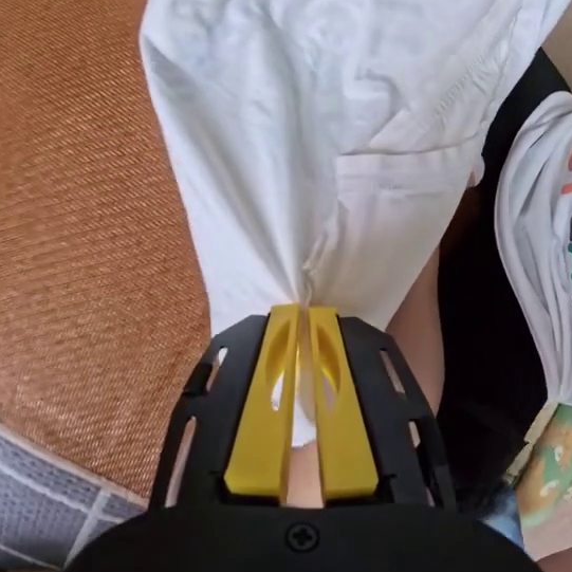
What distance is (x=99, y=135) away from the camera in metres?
0.236

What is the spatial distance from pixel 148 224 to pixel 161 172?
5.1 centimetres

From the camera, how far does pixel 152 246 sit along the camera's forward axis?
0.272m

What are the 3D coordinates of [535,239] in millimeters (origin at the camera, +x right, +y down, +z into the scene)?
(301, -64, 281)

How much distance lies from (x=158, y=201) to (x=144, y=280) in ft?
0.253

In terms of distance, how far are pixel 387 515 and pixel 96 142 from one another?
334 millimetres

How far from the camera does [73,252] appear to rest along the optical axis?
0.246 m

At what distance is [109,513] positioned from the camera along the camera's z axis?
270mm

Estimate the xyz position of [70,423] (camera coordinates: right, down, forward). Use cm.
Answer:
(-24.1, 14.4, 25.6)

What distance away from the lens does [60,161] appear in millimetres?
227

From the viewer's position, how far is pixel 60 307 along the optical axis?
0.812ft

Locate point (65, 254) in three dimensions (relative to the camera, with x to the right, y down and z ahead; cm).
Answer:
(-21.3, -3.4, 24.3)

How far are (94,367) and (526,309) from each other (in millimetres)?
496

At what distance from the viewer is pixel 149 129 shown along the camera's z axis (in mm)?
251

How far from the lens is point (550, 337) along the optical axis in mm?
282

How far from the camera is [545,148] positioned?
264mm

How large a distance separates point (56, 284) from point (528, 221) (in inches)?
20.74

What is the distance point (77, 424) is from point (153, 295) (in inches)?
6.79
